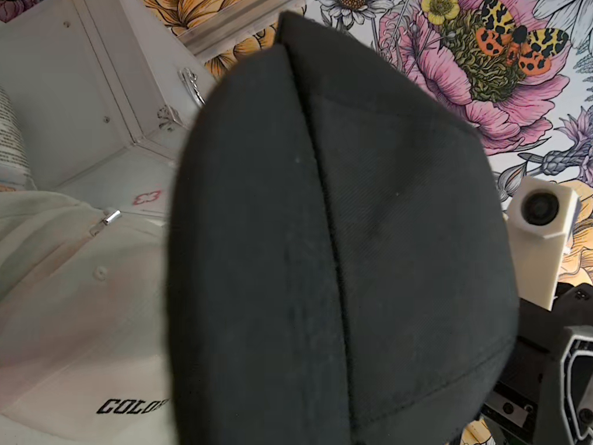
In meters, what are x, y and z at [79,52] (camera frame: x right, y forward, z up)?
(-0.198, 0.405, 0.147)

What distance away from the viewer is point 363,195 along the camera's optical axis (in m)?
0.087

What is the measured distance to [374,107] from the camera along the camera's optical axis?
94 mm

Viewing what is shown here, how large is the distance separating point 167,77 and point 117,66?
1.76 inches

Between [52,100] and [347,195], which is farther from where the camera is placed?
[52,100]

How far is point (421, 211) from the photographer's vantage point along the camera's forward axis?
0.095 m

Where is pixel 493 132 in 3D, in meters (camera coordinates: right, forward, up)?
(0.351, 0.666, 0.149)

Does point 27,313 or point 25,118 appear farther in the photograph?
point 25,118

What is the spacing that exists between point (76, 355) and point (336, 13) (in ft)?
2.130

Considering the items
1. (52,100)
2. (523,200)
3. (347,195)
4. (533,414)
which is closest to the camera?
(347,195)

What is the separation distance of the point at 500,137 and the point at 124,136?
58.9 cm

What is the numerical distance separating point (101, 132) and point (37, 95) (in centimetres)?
7.2

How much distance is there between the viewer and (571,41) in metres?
0.641

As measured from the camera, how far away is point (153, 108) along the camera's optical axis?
1.274ft

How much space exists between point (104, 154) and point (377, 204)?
0.365m

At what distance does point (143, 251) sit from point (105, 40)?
21.1 centimetres

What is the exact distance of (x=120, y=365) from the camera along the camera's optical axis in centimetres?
28.3

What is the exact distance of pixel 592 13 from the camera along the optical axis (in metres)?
0.634

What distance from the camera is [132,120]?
0.391 metres

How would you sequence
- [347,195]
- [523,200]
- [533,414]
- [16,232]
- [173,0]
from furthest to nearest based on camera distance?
[173,0] → [16,232] → [523,200] → [533,414] → [347,195]

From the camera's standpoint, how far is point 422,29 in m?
0.685

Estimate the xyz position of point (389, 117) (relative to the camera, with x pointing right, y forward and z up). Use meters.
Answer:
(0.023, 0.096, 0.024)
